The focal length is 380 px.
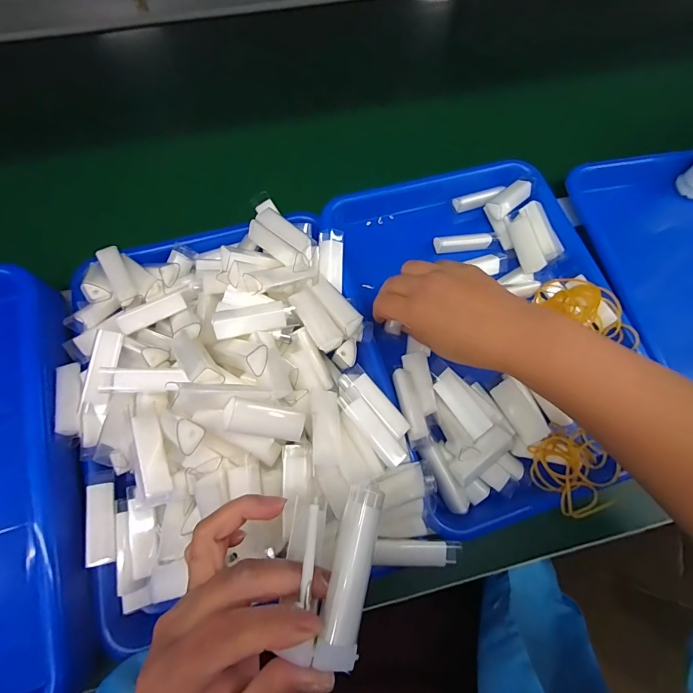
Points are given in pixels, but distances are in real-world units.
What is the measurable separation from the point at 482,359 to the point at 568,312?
0.451 ft

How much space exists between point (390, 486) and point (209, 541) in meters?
0.14

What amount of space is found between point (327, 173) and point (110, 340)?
557mm

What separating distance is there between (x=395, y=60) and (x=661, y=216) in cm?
48.0

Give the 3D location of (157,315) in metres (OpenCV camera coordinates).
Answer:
(-0.164, -0.027, 0.327)

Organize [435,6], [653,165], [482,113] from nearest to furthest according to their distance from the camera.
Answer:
[653,165] → [435,6] → [482,113]

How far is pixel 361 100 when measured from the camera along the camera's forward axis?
671 mm

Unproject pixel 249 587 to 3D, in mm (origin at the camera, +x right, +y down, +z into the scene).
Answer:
(-44, 109, 171)

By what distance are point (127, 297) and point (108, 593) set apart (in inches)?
8.82

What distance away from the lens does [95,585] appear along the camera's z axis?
27.1 centimetres

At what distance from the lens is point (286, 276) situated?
1.045 feet

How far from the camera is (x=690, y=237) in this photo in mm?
487

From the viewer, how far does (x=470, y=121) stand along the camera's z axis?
69.1cm

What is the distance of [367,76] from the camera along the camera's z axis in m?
0.65

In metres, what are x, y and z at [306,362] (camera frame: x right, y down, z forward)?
(-0.033, 0.013, 0.312)

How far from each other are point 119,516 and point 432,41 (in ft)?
2.58

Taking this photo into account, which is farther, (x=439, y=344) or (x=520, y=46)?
(x=520, y=46)

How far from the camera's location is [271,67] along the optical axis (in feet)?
2.02

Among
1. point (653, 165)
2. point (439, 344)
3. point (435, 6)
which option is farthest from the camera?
point (435, 6)

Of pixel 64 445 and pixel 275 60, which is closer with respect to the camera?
pixel 64 445

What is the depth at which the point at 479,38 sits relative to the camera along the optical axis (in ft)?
2.05

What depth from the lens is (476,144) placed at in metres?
0.71

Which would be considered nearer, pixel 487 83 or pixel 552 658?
pixel 552 658
